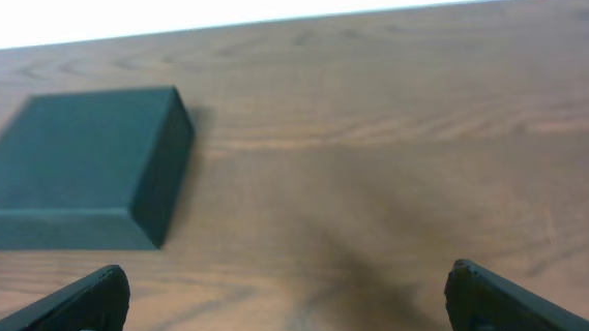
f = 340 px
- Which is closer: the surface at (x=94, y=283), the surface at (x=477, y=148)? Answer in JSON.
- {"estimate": "surface at (x=94, y=283)"}
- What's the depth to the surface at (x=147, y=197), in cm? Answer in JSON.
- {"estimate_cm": 33.4}
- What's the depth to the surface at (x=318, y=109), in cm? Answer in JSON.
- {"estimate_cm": 48.6}
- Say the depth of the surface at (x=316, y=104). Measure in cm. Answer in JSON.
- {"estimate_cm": 49.1}
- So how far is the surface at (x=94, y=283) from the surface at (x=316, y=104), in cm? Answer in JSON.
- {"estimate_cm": 43.6}
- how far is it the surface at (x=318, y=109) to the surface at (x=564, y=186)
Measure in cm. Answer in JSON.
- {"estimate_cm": 30.2}
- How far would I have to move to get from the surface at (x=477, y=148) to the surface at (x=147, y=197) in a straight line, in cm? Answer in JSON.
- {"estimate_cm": 38.7}
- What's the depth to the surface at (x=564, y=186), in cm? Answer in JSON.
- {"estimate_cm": 37.6}
